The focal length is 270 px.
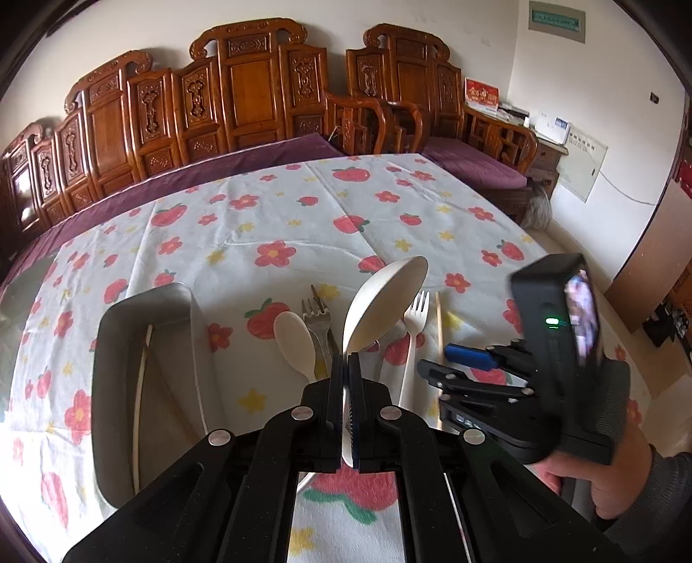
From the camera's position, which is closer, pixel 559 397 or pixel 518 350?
pixel 559 397

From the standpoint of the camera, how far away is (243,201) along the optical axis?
0.440m

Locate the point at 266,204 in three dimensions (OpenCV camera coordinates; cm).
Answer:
(-13.9, -15.7, 43.2)

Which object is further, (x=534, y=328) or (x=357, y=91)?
(x=357, y=91)

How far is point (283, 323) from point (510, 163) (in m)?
1.342

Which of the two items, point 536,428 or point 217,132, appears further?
point 217,132

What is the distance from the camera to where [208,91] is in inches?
30.54

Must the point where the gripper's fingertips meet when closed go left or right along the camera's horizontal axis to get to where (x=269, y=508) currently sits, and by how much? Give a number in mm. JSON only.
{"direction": "left", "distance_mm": 16}

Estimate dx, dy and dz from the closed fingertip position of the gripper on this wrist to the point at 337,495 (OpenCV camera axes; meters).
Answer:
(-0.006, 0.121, 0.034)

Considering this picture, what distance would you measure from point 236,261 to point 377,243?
0.195 meters

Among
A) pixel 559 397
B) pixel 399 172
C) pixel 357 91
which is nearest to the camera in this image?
pixel 559 397

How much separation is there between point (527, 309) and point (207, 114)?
4.162 feet

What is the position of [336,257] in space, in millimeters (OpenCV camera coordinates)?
(-12, -48, 342)

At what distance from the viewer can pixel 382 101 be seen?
617mm

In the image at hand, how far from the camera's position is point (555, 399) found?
0.319 ft

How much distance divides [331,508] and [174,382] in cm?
18.7

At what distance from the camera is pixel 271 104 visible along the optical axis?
0.917m

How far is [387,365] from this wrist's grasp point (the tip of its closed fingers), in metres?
0.125

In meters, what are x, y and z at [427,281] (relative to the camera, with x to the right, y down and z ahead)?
(0.101, -0.016, 0.320)

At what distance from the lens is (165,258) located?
33.6 centimetres

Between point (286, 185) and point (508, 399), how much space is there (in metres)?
0.493

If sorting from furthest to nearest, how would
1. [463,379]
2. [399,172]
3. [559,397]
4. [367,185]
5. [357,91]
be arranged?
[357,91] → [399,172] → [367,185] → [463,379] → [559,397]

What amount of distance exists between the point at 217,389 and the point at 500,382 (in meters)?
0.277

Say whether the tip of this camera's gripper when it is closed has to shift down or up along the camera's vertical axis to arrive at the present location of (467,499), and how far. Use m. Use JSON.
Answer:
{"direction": "down", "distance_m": 0.019}

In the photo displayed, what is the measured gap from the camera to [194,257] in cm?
33.6

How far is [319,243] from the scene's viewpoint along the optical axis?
361 millimetres

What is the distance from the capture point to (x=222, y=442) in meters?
0.062
